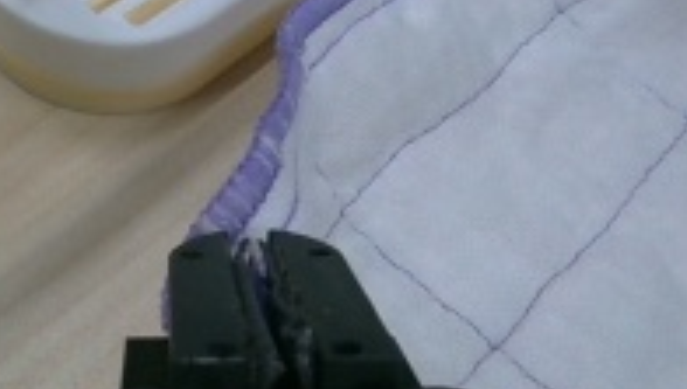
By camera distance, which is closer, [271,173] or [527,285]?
[271,173]

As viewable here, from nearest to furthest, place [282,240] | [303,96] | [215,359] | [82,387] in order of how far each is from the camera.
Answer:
[215,359] < [282,240] < [82,387] < [303,96]

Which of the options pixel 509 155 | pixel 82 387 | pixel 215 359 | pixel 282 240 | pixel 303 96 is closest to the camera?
pixel 215 359

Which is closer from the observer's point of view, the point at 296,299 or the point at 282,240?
the point at 296,299

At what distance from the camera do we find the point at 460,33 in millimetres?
200

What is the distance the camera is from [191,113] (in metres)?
0.181

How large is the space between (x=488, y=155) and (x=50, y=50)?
107 mm

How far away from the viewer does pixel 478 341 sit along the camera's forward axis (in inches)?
6.79

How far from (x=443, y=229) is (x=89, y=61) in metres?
0.088

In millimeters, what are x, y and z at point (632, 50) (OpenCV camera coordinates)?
(76, -38, 228)

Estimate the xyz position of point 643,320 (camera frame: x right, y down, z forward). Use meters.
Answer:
(0.066, 0.029, 0.187)

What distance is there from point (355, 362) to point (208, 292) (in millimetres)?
22

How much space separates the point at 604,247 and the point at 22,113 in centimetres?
14.1

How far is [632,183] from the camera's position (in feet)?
0.679

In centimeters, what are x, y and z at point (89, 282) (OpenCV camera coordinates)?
(-5.3, 1.8, 15.3)

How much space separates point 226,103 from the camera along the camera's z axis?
186 mm

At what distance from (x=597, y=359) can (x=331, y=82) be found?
84mm

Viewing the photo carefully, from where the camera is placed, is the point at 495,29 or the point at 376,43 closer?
the point at 376,43

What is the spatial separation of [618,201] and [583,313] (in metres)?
0.034

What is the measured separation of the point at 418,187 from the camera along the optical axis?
185mm

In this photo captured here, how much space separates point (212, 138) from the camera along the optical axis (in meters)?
0.179

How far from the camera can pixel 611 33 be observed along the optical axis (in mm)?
228

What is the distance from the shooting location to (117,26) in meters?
0.157
